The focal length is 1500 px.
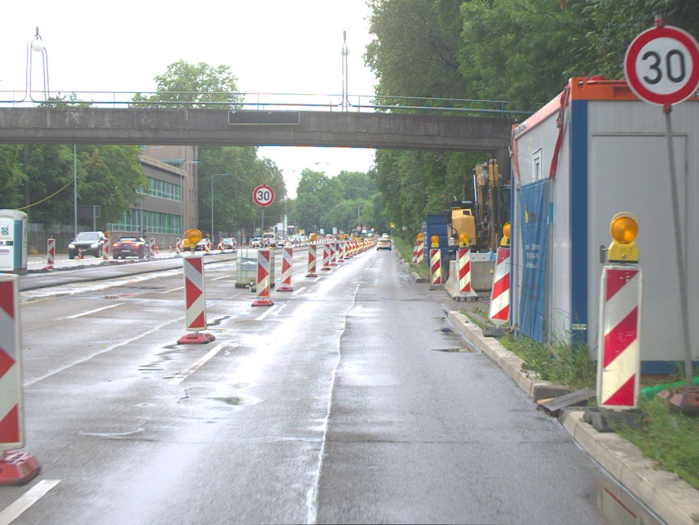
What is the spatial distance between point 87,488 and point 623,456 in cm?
342

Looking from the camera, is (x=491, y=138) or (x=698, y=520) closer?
(x=698, y=520)

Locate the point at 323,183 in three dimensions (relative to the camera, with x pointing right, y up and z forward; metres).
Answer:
(-0.72, 2.17, 41.18)

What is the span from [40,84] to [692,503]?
153 ft

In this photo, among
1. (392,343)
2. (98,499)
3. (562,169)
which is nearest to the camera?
(98,499)

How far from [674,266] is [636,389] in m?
1.53

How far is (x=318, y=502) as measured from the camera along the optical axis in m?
8.62

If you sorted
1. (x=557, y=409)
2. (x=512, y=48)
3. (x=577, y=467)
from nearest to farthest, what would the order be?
(x=577, y=467) < (x=557, y=409) < (x=512, y=48)

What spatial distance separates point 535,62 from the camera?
35.3 m

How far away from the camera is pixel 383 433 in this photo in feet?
37.9

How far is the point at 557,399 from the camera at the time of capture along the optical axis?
1372 centimetres

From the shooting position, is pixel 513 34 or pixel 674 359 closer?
pixel 674 359

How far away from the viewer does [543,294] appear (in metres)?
17.2

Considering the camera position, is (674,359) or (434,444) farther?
(674,359)

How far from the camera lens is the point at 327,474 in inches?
380

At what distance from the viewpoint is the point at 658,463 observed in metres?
9.37

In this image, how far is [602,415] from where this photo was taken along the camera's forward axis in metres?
11.1

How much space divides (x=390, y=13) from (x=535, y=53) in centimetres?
3120

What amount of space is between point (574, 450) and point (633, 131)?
436cm

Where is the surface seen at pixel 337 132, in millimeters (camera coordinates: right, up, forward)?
(-406, 4471, 52027)

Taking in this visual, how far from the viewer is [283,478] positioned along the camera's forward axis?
31.0 ft

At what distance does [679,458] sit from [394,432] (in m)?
2.85

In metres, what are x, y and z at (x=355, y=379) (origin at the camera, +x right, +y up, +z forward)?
(0.06, -1.23, 15.91)
